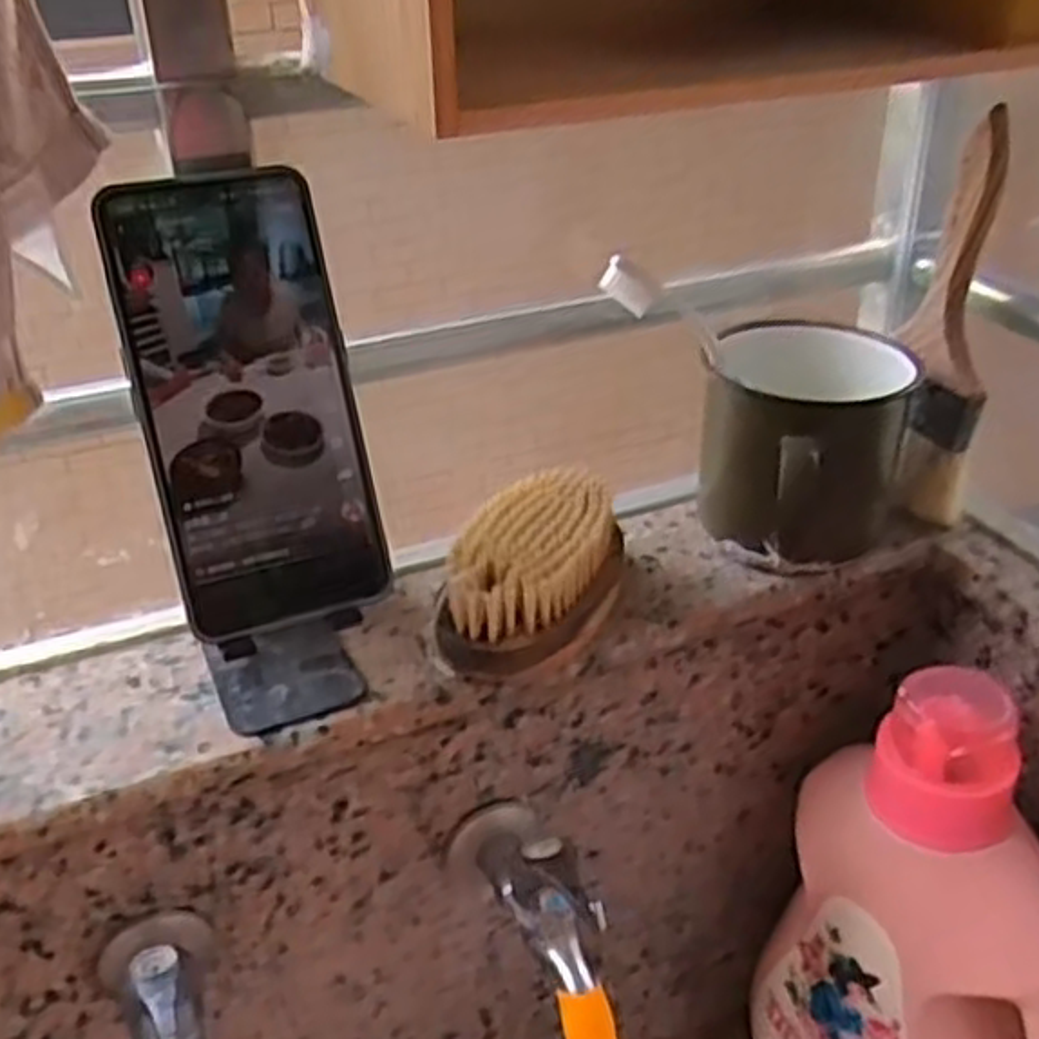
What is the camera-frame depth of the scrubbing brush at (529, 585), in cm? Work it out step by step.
Edge pixels: (529, 475), (529, 671)
Physical span across the view ≈ 8.6 cm
Span in pixels = 671 - 475 = 196 px
Focal length ≈ 1110 px
Distance from the camera = focal length × physical span / span in pixels = 1110 × 8.6 / 196 = 48.7 cm
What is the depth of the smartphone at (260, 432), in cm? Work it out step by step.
Edge pixels: (194, 176), (296, 623)
Physical span across the view ≈ 16.7 cm
Span in pixels = √((296 - 194)² + (623 - 176)²) = 458 px
Distance from the camera = focal length × physical span / span in pixels = 1110 × 16.7 / 458 = 40.5 cm
